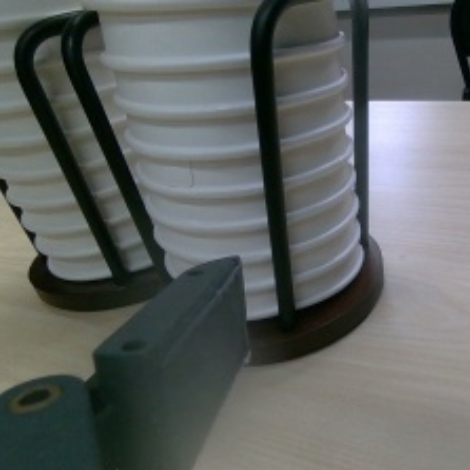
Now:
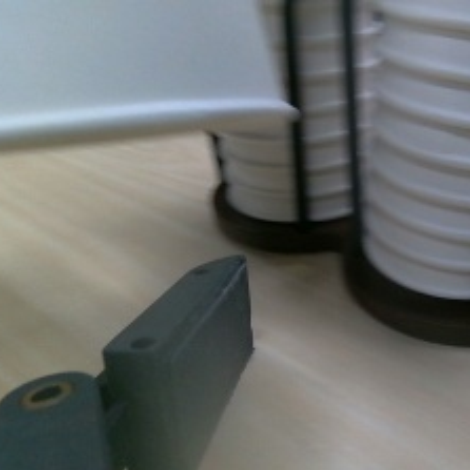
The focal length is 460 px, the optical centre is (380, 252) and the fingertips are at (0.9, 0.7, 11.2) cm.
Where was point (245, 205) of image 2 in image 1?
[65, 270]
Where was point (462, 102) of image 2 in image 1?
[190, 137]
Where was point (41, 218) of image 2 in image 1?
out of view
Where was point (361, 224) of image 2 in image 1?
[165, 267]
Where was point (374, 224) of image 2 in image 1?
[169, 265]
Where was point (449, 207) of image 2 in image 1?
[217, 235]
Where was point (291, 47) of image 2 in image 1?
[50, 108]
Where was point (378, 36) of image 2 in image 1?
[115, 89]
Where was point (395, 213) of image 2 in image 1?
[178, 251]
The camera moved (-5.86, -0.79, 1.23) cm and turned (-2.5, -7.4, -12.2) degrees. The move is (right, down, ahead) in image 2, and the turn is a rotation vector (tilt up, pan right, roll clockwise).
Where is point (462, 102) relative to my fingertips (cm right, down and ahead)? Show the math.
Match in image 1: (190, 137)
Lens distortion: small
With the camera's turn undone = (190, 137) rotated by (2.5, 7.4, 12.2) degrees = (283, 90)
Disparity in x = 283 - 462 = -179 px
Pixels from centre = 283 - 380 = -97 px
Depth = (focal length · move right - pixels from centre · move ahead) / disparity = (460 · (-5.86) - (-97) · 1.23) / (-179) = (-2695.6 - (-119.31)) / (-179) = -2576.29 / (-179) = 14.4 cm
Right of the camera = (x - centre x) · depth / focal length = (462 - 380) · 14.4 / 460 = 2.6 cm
Down from the camera = (y - centre y) · depth / focal length = (102 - 252) · 14.4 / 460 = -4.7 cm
Offset = (right, down, depth) - fingertips = (2.6, -4.7, 14.4) - (0.9, 0.7, 11.2) = (1.7, -5.4, 3.2) cm
Would closing now pinch that exact spot? no
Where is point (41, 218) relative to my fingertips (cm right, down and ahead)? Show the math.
Match in image 1: out of view, so can't triangulate
Depth by eye ≈ 25.7 cm
Right of the camera ≈ -19.2 cm
Down from the camera ≈ -1.9 cm
Offset = (right, down, depth) - fingertips = (-19.2, -1.9, 25.7) - (0.9, 0.7, 11.2) = (-20.1, -2.6, 14.5) cm
Would closing now pinch that exact spot? no
